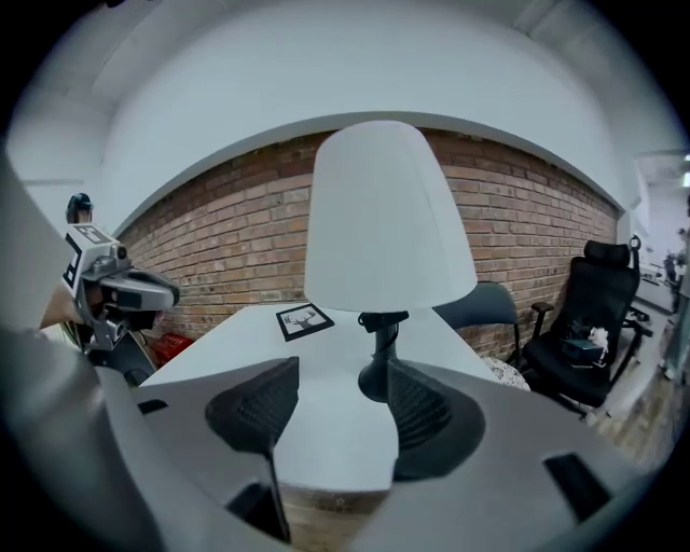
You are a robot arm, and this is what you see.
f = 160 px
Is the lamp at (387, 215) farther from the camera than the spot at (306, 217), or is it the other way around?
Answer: The spot at (306, 217)
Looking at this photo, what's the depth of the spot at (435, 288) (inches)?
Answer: Around 4.5 inches
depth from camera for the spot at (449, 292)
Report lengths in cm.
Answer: Around 11.5 centimeters
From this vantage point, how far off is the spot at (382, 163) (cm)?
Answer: Around 12.2 centimeters
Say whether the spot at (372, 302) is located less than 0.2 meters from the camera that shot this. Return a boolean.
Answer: True
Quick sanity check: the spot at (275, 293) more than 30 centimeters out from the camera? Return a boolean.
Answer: True
